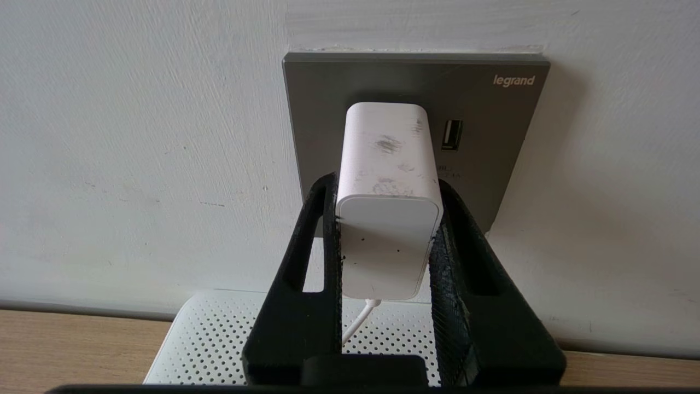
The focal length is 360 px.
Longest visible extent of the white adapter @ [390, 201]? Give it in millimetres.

Approximately 71 millimetres.

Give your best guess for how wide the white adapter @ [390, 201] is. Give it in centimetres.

Approximately 2.9 centimetres.

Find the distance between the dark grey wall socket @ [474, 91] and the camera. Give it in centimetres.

Approximately 12.0 centimetres.

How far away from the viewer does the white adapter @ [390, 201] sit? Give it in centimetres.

Approximately 9.9 centimetres.

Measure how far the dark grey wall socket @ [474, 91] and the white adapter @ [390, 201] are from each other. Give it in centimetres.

Approximately 5.3 centimetres.

